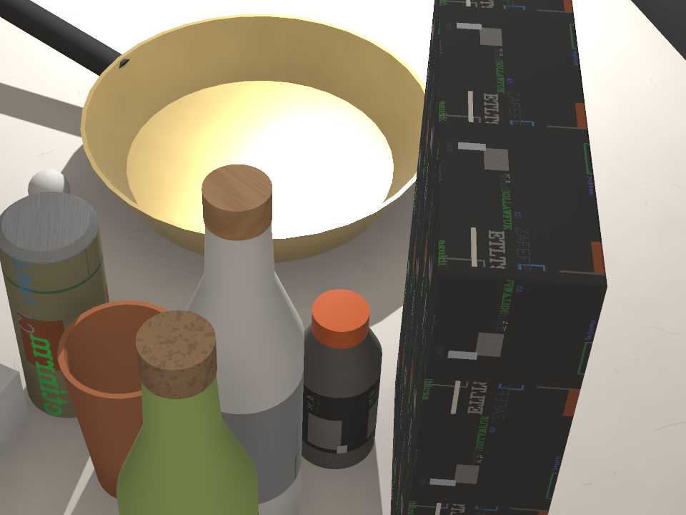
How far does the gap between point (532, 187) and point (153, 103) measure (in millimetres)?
534

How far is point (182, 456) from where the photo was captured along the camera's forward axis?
1.687 ft

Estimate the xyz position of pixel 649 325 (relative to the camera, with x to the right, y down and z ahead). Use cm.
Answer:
(19.3, 4.3, 81.8)

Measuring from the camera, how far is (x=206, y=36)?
37.68 inches

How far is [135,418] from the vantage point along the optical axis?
0.647m

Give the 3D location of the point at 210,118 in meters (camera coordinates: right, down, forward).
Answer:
(-0.096, -0.101, 0.940)

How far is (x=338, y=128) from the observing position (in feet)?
3.077

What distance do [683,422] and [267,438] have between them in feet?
0.894

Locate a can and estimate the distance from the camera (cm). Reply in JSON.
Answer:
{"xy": [50, 284], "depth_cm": 66.7}

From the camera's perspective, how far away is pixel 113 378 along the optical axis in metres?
0.706

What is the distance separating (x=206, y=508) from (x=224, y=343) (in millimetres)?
86

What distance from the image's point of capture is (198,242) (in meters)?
0.820

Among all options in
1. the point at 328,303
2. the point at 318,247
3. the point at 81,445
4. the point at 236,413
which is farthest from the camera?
the point at 318,247

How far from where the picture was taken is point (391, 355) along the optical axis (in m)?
0.792

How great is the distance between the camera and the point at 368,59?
3.106 feet

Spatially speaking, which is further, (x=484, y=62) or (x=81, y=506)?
(x=81, y=506)

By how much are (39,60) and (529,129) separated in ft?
1.973

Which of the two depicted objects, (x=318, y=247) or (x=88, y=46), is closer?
(x=318, y=247)
